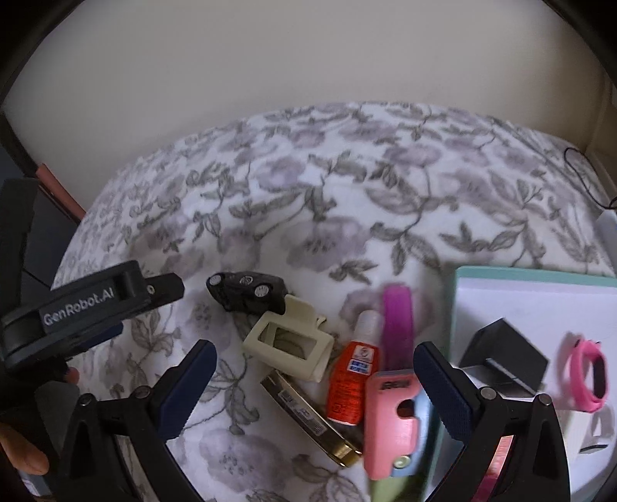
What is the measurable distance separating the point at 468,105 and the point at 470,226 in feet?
0.949

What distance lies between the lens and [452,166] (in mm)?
209

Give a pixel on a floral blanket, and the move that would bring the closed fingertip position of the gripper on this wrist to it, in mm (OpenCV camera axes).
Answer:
(347, 193), offset (33, -112, 89)

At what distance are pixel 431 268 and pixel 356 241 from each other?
6.6cm

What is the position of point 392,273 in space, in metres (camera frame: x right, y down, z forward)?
(0.061, 0.001, 0.175)

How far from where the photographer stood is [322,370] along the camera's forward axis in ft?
0.474

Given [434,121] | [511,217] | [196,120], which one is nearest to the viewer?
[511,217]

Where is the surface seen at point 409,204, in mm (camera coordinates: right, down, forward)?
(86, -61, 194)

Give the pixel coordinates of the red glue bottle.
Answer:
(349,380)

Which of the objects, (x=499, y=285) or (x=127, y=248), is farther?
(x=127, y=248)

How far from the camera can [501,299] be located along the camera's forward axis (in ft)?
0.457

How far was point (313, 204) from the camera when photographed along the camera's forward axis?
223 millimetres

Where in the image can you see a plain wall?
(309, 58)

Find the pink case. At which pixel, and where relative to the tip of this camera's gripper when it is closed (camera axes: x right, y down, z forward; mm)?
(393, 421), offset (43, 45, -23)

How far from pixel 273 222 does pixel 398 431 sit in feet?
0.666

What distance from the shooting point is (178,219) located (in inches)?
10.68

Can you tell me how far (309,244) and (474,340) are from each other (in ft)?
0.500

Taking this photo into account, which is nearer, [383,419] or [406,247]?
[383,419]

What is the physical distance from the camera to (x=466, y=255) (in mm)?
166

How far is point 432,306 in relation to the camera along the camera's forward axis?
0.156m

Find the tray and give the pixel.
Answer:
(540, 294)

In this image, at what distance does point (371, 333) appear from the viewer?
0.146 m
